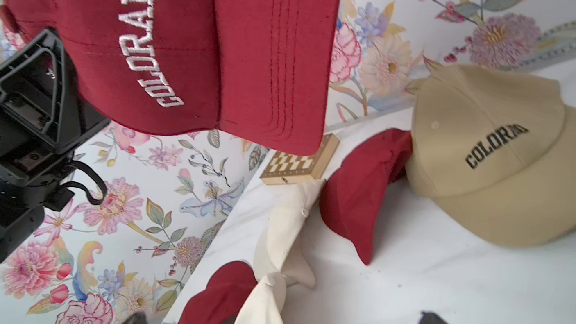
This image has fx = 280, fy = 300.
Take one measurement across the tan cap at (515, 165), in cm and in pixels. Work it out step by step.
Actual size ≈ 19.1 cm
Opposite edges: (472, 232), (560, 96)
Apparent size = sqrt((560 - 472)^2 + (232 - 96)^2) = 162 px
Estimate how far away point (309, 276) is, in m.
0.439
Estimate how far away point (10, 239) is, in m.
0.270
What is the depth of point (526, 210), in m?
0.279
